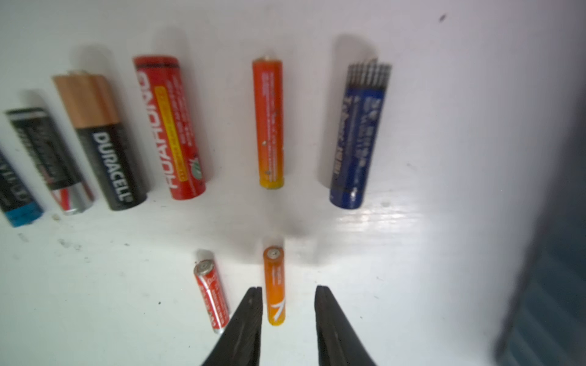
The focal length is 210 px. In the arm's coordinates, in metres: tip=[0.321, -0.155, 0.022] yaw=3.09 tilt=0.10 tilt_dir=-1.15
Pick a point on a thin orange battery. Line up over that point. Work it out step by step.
Thin orange battery: pixel (274, 285)
Going straight down, the gripper lands at: (292, 271)
Gap right in the picture ≈ -0.008 m
Gap up in the picture ≈ 0.001 m
Picture right, in the arm's axes = (cos(yaw), sin(yaw)) = (cos(3.09), sin(3.09)) = (-0.999, 0.052)
Picture up, in the arm's axes = (-sin(yaw), cos(yaw)) = (-0.052, -0.999)
Move = gap right · picture right + gap up · picture up = -0.008 · (-0.999, 0.052) + 0.001 · (-0.052, -0.999) = (0.008, -0.001) m
New position = tip + move = (0.321, -0.155) + (0.008, -0.001) = (0.329, -0.156) m
Length of the move = √(0.008² + (-0.001)²) = 0.008 m
Lined up already (within 0.02 m)? 0.008 < 0.02, so yes
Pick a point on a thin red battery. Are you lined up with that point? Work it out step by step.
Thin red battery: pixel (212, 296)
Going straight down, the gripper lands at: (292, 271)
Gap right in the picture ≈ -0.042 m
Gap up in the picture ≈ -0.009 m
Picture right, in the arm's axes = (cos(yaw), sin(yaw)) = (cos(3.09), sin(3.09)) = (-0.999, 0.052)
Picture up, in the arm's axes = (-sin(yaw), cos(yaw)) = (-0.052, -0.999)
Move = gap right · picture right + gap up · picture up = -0.042 · (-0.999, 0.052) + (-0.009) · (-0.052, -0.999) = (0.042, 0.007) m
New position = tip + move = (0.321, -0.155) + (0.042, 0.007) = (0.363, -0.148) m
Length of the move = √(0.042² + 0.007²) = 0.043 m
Lined up (within 0.02 m)? 0.043 ≥ 0.02, so no
